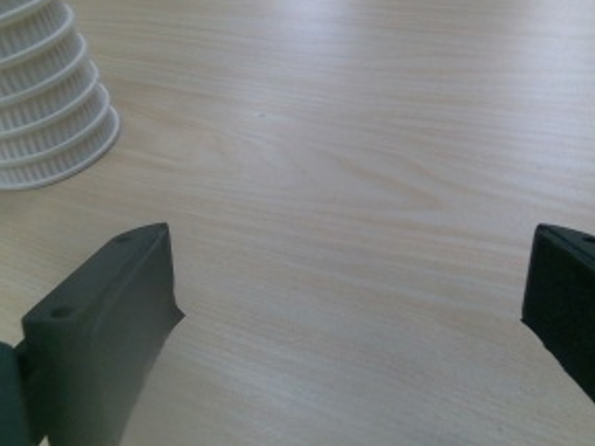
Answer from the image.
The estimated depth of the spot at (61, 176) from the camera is 0.23 m.
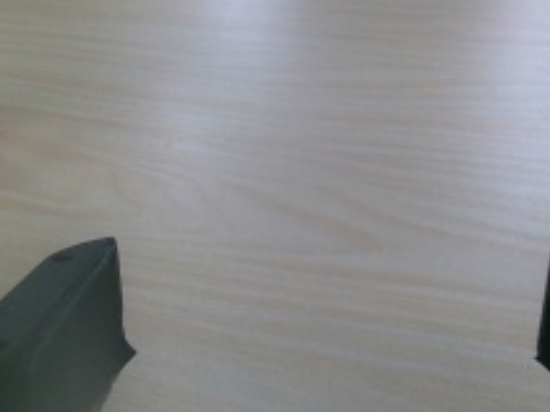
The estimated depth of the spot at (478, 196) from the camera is 0.22 m.
